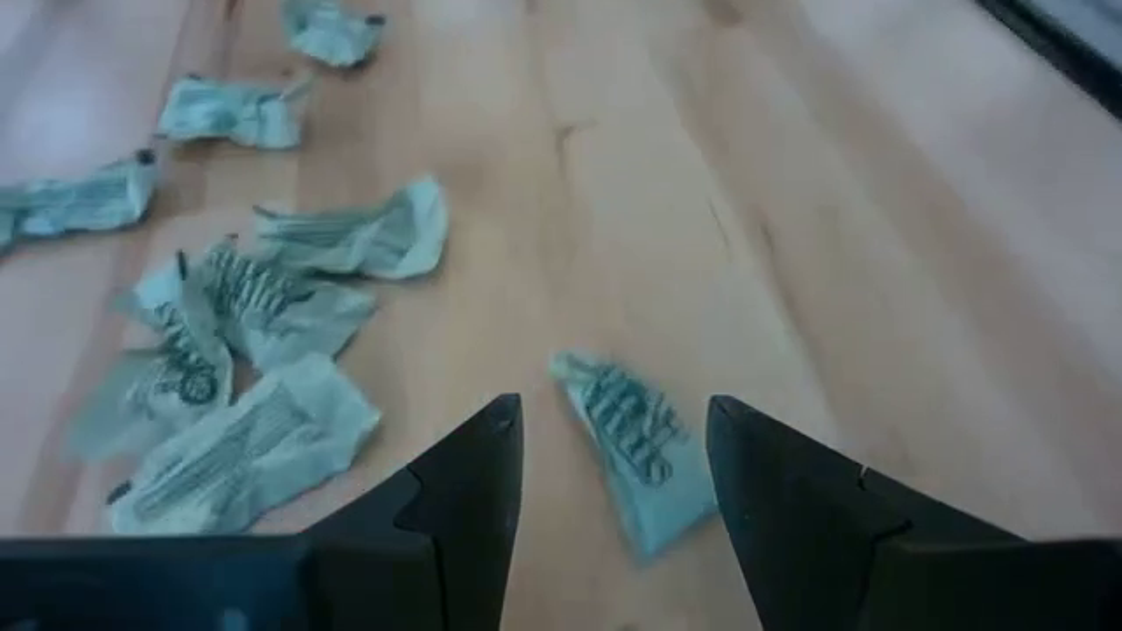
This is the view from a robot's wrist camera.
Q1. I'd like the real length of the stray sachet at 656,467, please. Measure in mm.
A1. 40 mm, roughly.

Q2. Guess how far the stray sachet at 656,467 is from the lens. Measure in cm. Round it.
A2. Roughly 12 cm from the viewpoint.

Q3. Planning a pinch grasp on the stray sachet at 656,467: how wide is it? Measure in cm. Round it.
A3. That'd be about 2 cm.

